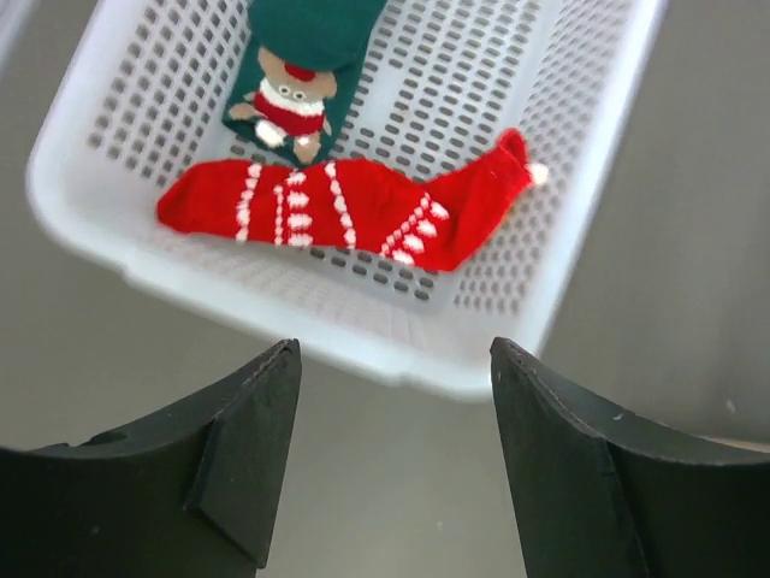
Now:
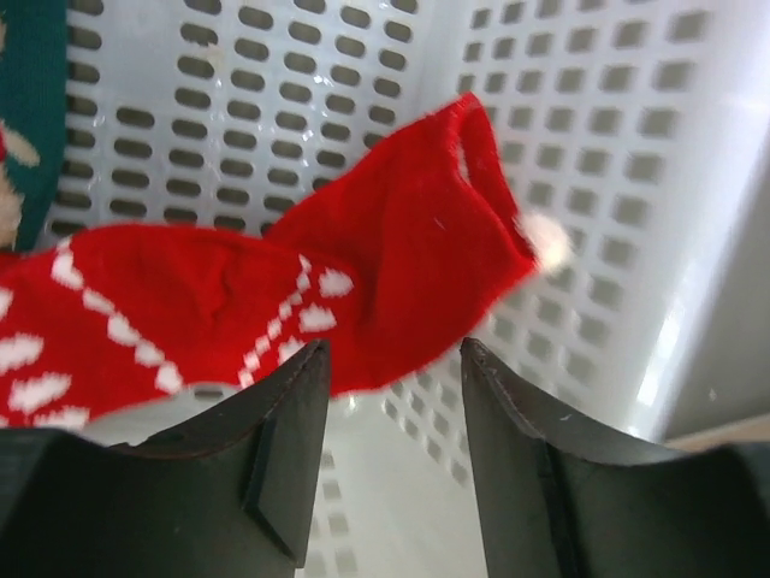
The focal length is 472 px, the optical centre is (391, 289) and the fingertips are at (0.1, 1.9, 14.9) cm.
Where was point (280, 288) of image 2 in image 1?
[412, 205]
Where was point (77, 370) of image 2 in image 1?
[316, 217]
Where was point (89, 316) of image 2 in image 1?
[330, 193]
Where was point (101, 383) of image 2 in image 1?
[322, 227]
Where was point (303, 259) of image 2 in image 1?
[427, 193]
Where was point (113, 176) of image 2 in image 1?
[356, 141]
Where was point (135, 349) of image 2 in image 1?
[341, 216]
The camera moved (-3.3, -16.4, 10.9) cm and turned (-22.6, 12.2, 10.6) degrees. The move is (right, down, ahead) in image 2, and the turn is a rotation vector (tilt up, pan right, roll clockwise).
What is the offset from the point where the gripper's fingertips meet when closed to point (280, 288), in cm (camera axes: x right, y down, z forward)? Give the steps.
Match in image 1: (412, 205)
Lens distortion: small
With the camera's turn undone = (412, 205) rotated by (22.6, -12.2, -10.6) degrees = (266, -10)
Parallax in y = -10 - 288 = -298 px
Pixels from centre = -10 - 289 = -299 px
Depth = (focal length * move down - pixels from centre * move ahead) / parallax = (472 * (-16.4) - (-299) * 10.9) / (-298) = (-7740.8 - (-3259.1)) / (-298) = -4481.7 / (-298) = 15.0 cm
Right of the camera = (x - centre x) * depth / focal length = (280 - 391) * 15.0 / 472 = -3.5 cm
Down from the camera = (y - centre y) * depth / focal length = (288 - 289) * 15.0 / 472 = 0.0 cm
From the fingertips = (right, down, depth) - fingertips = (-3.5, 0.0, 15.0) - (0.1, 1.9, 14.9) = (-3.6, -1.9, 0.1) cm
Is that point where the fingertips would close? no
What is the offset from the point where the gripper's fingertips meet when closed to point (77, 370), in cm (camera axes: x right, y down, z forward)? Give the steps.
Match in image 1: (316, 217)
Lens distortion: small
With the camera's turn undone = (316, 217) rotated by (22.6, -12.2, -10.6) degrees = (151, 20)
Parallax in y = 20 - 370 = -350 px
Pixels from centre = 20 - 289 = -269 px
Depth = (focal length * move down - pixels from centre * move ahead) / parallax = (472 * (-16.4) - (-269) * 10.9) / (-350) = (-7740.8 - (-2932.1)) / (-350) = -4808.7 / (-350) = 13.7 cm
Right of the camera = (x - centre x) * depth / focal length = (77 - 391) * 13.7 / 472 = -9.1 cm
Down from the camera = (y - centre y) * depth / focal length = (370 - 289) * 13.7 / 472 = 2.4 cm
From the fingertips = (right, down, depth) - fingertips = (-9.1, 2.4, 13.7) - (0.1, 1.9, 14.9) = (-9.2, 0.5, -1.2) cm
Is that point where the fingertips would close? no
